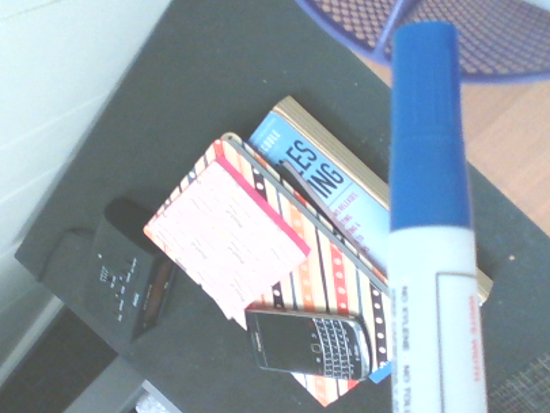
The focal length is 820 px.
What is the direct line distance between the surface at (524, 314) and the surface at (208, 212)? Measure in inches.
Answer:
10.2 inches
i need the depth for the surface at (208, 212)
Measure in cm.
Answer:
64.0 centimeters
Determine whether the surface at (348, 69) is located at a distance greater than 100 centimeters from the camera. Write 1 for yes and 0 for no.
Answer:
0
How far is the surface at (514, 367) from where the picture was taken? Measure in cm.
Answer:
67.6 centimeters
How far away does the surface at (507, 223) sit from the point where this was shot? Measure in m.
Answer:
0.626 meters
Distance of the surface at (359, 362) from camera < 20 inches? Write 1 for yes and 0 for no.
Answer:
0
